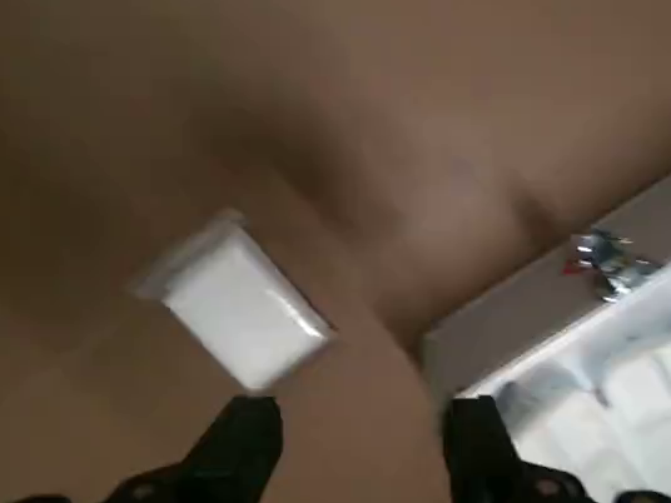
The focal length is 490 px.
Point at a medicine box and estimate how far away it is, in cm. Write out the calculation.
Pixel: (242, 310)
Edge pixels: (180, 244), (285, 373)
Apparent size = sqrt((285 - 180)^2 + (373 - 244)^2) = 166 px
Real size: about 12.0 cm
Depth = focal length * real size / apparent size = 490 * 12.0 / 166 = 35.4 cm
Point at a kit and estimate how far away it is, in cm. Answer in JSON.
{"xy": [641, 370], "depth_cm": 27.3}
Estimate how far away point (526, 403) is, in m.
0.288
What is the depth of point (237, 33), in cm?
31.5
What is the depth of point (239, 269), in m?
0.329
